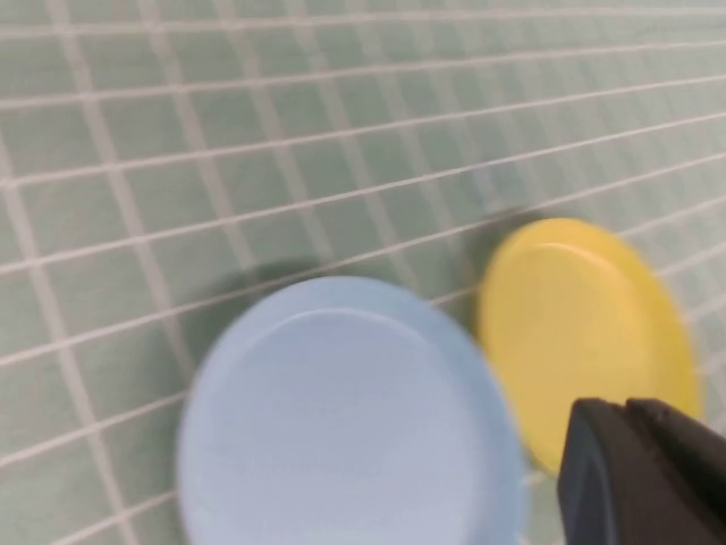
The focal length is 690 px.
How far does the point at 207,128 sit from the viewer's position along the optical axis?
0.387 meters

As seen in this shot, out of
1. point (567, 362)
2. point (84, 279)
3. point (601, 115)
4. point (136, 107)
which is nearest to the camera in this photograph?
point (84, 279)

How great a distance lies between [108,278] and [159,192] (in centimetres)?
5.5

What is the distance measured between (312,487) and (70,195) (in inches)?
7.27

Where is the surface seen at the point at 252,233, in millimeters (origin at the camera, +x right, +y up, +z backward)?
(-61, 25, -369)

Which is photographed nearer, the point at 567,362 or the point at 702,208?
the point at 567,362

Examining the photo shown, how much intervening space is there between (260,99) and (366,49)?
0.303 ft

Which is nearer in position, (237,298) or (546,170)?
(237,298)

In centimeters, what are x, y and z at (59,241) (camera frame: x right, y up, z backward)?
(-14.6, 1.8, -33.3)

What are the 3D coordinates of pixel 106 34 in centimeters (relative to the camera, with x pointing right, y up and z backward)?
(-14.4, 13.6, -38.7)

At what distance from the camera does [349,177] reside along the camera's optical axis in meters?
0.408

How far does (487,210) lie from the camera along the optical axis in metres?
0.444

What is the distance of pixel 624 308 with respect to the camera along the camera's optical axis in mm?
479

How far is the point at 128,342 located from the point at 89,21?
187 millimetres

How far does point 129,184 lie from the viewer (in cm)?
35.8

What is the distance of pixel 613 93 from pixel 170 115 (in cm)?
34.9

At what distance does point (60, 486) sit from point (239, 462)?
7.4 cm

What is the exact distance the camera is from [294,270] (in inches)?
14.56

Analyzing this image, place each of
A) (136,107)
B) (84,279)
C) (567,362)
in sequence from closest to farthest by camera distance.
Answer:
(84,279)
(136,107)
(567,362)

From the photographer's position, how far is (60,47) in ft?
1.221

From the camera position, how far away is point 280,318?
0.344 metres

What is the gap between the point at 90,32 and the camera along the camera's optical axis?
0.383 metres

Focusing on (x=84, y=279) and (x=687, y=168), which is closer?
(x=84, y=279)
